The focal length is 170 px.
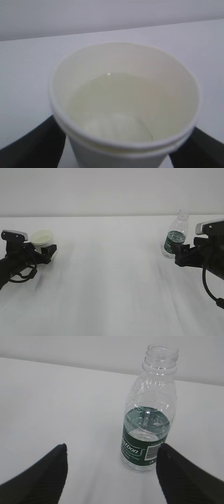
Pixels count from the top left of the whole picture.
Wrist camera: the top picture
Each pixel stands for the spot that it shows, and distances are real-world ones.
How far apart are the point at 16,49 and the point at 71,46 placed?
0.283 ft

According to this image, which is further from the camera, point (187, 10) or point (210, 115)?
point (187, 10)

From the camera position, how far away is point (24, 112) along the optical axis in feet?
0.583

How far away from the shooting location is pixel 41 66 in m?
0.243

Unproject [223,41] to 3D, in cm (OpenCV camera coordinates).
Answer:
(21.3, -7.0, 33.2)

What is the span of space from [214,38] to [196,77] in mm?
155

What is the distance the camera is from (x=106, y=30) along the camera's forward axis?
1.236 ft

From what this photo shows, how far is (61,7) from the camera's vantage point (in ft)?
1.041

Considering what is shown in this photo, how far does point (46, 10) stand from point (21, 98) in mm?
188

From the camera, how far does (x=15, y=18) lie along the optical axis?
0.306m

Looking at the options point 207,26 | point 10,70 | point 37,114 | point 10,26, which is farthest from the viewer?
point 207,26

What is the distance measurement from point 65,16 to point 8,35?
108mm

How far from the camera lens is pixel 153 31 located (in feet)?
1.174

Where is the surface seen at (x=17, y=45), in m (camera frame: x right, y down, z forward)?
(-0.157, -0.055, 0.288)

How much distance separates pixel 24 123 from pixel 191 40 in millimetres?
309

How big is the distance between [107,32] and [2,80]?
0.204 metres

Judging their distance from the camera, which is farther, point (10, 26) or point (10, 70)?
point (10, 26)

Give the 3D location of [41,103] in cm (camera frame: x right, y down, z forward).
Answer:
(-7.7, 2.8, 18.8)

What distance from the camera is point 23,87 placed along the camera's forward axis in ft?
0.679

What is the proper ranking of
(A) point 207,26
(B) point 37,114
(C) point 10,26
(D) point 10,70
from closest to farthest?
(B) point 37,114, (D) point 10,70, (C) point 10,26, (A) point 207,26

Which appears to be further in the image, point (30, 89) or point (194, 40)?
point (194, 40)

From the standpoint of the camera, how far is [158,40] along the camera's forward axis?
0.324m

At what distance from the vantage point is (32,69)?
0.782 feet
